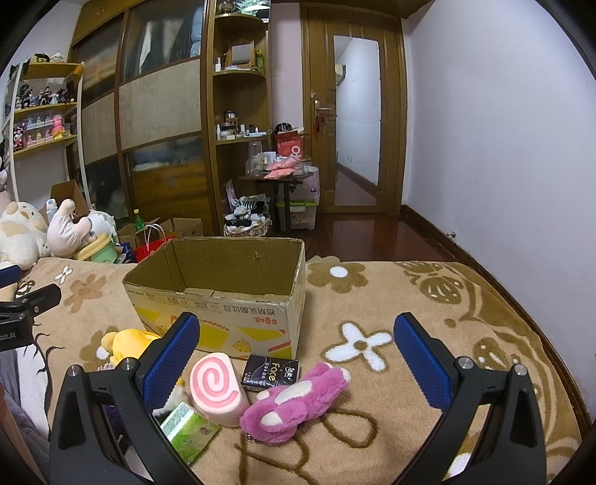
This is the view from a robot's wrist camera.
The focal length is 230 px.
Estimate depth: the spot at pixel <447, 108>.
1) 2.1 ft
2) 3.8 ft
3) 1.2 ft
2
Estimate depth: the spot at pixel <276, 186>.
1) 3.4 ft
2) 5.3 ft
2
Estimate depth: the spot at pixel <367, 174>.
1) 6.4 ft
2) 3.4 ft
1
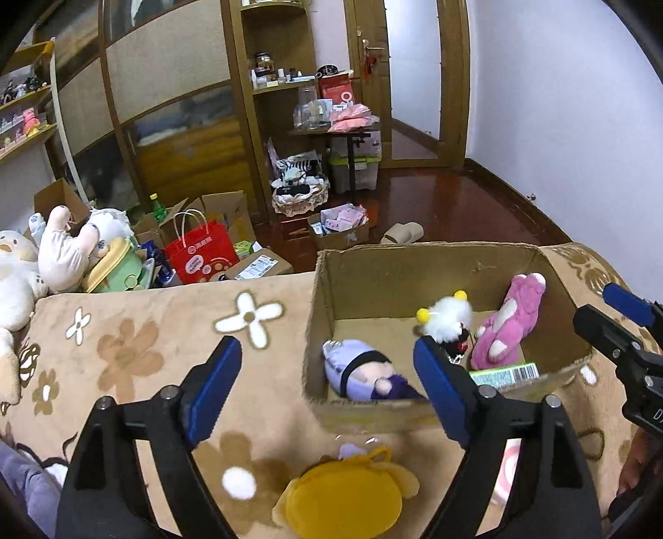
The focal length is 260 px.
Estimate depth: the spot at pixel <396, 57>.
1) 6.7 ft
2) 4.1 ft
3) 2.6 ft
2
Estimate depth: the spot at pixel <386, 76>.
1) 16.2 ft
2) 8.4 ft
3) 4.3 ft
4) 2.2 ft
3
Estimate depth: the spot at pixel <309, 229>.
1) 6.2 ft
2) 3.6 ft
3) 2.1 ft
2
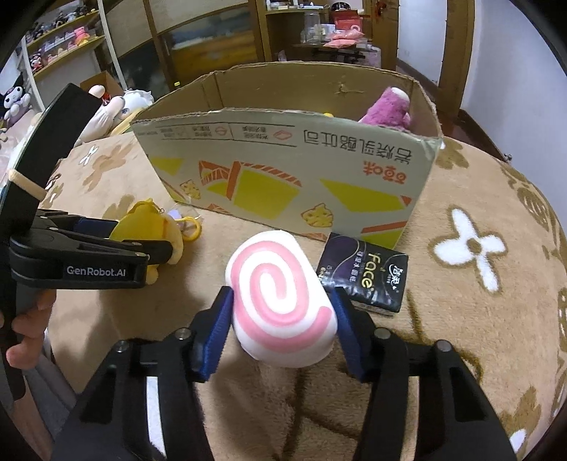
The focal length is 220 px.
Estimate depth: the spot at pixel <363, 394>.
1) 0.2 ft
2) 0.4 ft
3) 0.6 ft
2
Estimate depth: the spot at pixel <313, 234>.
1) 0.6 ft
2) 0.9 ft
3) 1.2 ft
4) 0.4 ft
1
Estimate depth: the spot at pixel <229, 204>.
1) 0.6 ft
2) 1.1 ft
1
